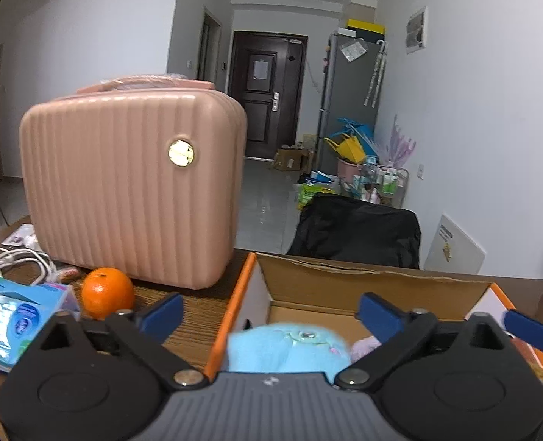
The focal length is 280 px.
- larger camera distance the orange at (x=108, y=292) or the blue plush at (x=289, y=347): orange
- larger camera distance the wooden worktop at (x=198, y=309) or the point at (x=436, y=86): point at (x=436, y=86)
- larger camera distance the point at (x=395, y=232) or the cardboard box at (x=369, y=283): point at (x=395, y=232)
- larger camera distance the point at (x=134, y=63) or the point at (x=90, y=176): point at (x=134, y=63)
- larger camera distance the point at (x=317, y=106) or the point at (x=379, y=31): point at (x=317, y=106)
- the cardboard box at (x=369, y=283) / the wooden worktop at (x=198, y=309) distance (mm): 203
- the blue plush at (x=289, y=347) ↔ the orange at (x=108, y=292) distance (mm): 201
